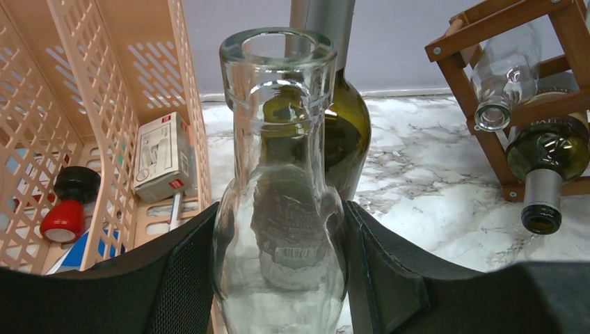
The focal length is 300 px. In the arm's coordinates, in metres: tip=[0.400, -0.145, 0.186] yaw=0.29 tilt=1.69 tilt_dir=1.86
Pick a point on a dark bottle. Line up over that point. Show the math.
Dark bottle: at (322, 17)
Going straight down, the gripper lands at: (282, 208)
Gap right in the picture ≈ 0.012 m
Gap up in the picture ≈ 0.035 m
Picture right, in the arm's axes = (cos(yaw), sin(yaw)) = (cos(0.29), sin(0.29)) = (0.958, 0.286)
Picture up, in the arm's axes = (-sin(yaw), cos(yaw)) = (-0.286, 0.958)
Move = gap right × picture right + gap up × picture up = 0.012 × (0.958, 0.286) + 0.035 × (-0.286, 0.958) = (0.001, 0.037) m
Target = tip + move = (0.400, -0.145) + (0.001, 0.037) = (0.401, -0.108) m
Length of the move = √(0.001² + 0.037²) = 0.037 m
Lined up before the move (within 0.02 m)? 0.037 ≥ 0.02, so no
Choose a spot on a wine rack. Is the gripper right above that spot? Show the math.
Wine rack: at (497, 15)
Going straight down, the gripper lands at: (282, 208)
Gap right in the picture ≈ 0.200 m
Gap up in the picture ≈ 0.214 m
Picture right, in the arm's axes = (cos(yaw), sin(yaw)) = (cos(0.29), sin(0.29)) = (0.958, 0.286)
Picture up, in the arm's axes = (-sin(yaw), cos(yaw)) = (-0.286, 0.958)
Move = gap right × picture right + gap up × picture up = 0.200 × (0.958, 0.286) + 0.214 × (-0.286, 0.958) = (0.130, 0.262) m
Target = tip + move = (0.400, -0.145) + (0.130, 0.262) = (0.530, 0.117) m
Length of the move = √(0.130² + 0.262²) = 0.292 m
Lined up (within 0.02 m)? 0.292 ≥ 0.02, so no
